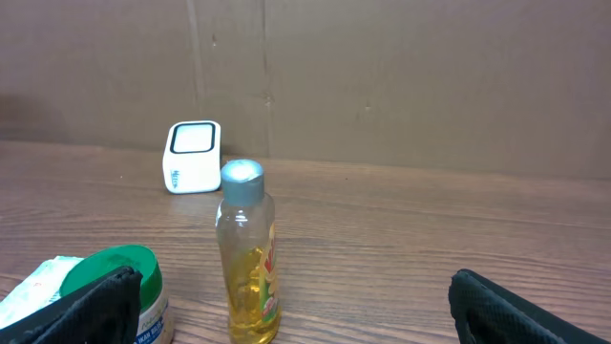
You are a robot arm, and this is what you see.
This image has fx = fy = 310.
Question: What's the camera depth reading for the spot at (55, 174) in cm?
Answer: Estimated at 57.7cm.

Question: camera to the spot at (263, 98) distance pls
In cm, please.
Answer: Approximately 61.0cm.

Question: Please tell me the depth of the spot at (444, 329) as seen from the camera. In cm, please.
Answer: Roughly 28.8cm.

Question: How far does the spot at (269, 179) sit from the spot at (444, 329) in cm?
Answer: It's about 36.5cm.

